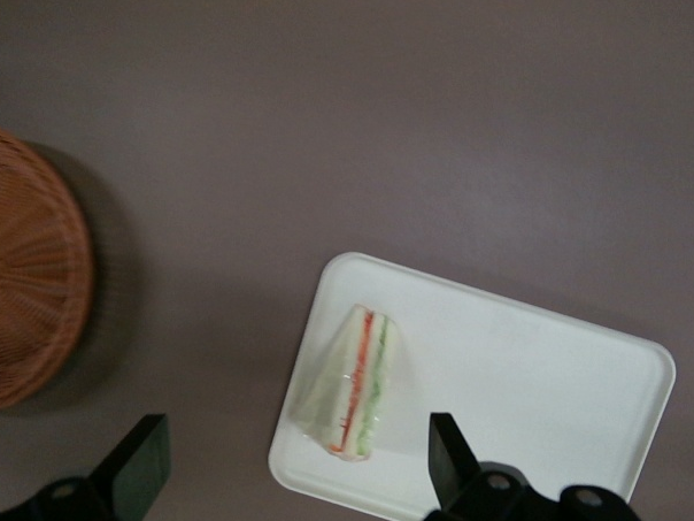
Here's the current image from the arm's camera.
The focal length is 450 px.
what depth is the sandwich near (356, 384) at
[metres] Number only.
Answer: 0.451
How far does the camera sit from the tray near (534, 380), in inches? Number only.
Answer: 18.2
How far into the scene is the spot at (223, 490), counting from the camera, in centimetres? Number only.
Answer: 48.7
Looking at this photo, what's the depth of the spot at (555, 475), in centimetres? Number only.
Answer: 46.6
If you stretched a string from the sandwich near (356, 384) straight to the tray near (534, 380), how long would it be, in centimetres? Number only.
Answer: 18.8
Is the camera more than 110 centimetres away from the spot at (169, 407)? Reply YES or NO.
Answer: NO
